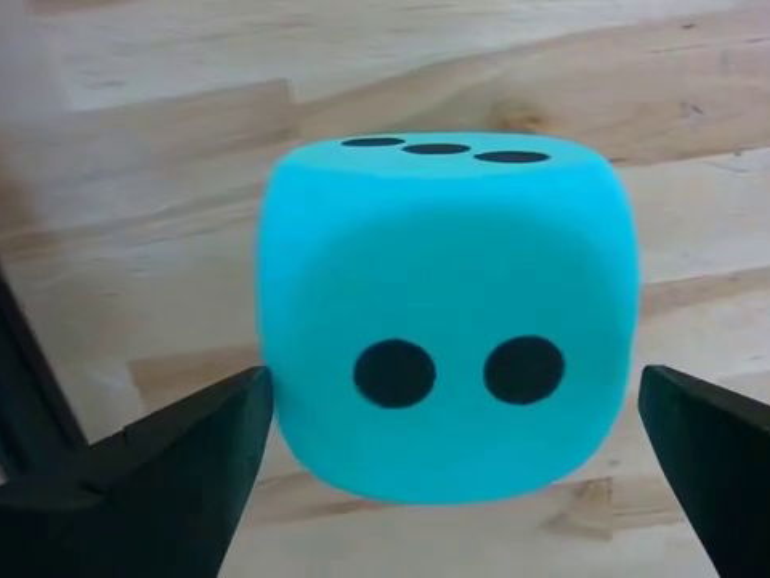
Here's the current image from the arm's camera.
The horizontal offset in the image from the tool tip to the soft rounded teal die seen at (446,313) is 0.4 centimetres to the left.
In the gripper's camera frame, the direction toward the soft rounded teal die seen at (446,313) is up.
